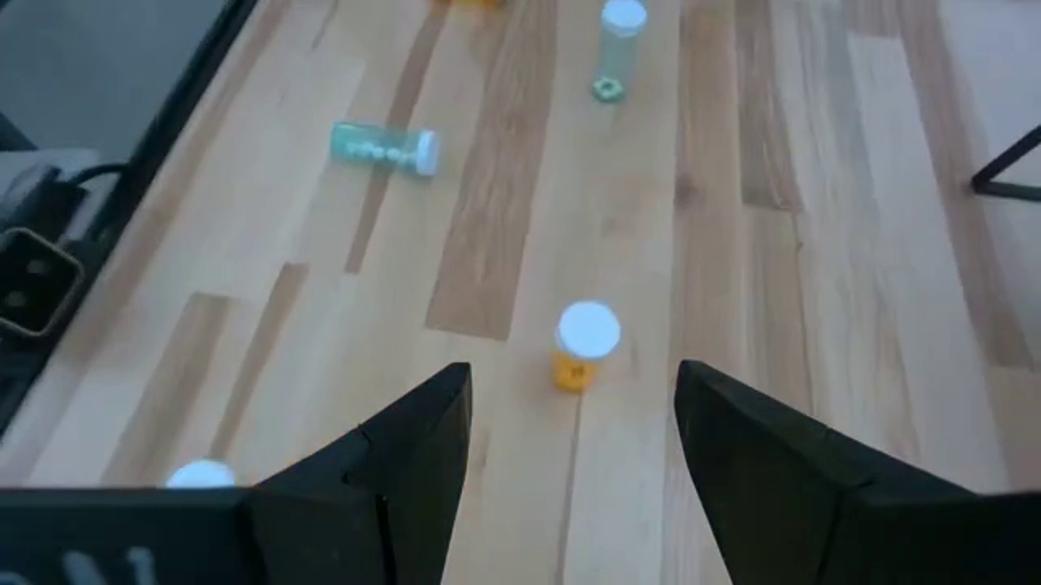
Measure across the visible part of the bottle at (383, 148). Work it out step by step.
True span ≈ 6.7 cm
Edges: (330, 143), (438, 154)
Apparent span = √((438 - 330)² + (154 - 143)²) = 109 px
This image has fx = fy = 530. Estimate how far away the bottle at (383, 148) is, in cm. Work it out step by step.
Depth = focal length × true span / apparent span = 530 × 6.7 / 109 = 32.6 cm
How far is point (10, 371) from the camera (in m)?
0.259
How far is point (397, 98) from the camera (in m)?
0.358
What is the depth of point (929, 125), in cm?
37.0
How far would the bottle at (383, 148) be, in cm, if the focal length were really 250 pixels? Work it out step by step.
Depth = focal length × true span / apparent span = 250 × 6.7 / 109 = 15.4 cm
